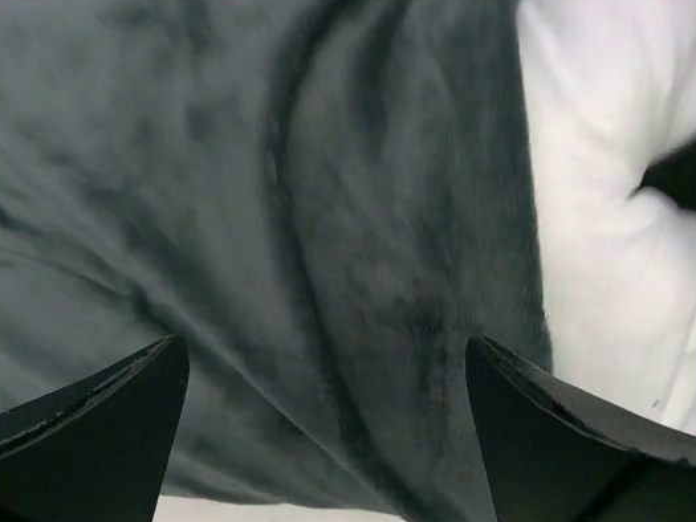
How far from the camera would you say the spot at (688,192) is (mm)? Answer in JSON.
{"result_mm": 259}
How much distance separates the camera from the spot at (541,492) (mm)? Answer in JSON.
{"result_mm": 93}
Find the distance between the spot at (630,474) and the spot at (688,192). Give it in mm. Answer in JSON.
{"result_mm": 245}
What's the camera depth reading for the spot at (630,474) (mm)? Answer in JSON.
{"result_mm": 63}
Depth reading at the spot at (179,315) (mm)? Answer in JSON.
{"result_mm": 279}
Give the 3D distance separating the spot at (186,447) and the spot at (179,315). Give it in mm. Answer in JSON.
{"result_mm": 69}
